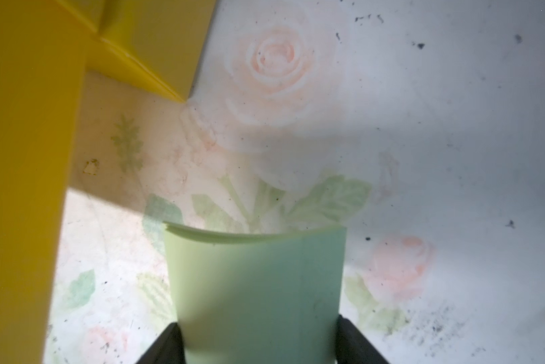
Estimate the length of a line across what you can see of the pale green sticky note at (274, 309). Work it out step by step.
Actual size ≈ 6.3 cm
Opposite edges: (174, 308), (338, 311)
Size in the image = √((338 − 174)² + (311 − 308)²) = 164 px
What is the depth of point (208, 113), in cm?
15.0
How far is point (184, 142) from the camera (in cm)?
15.3
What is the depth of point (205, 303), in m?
0.07
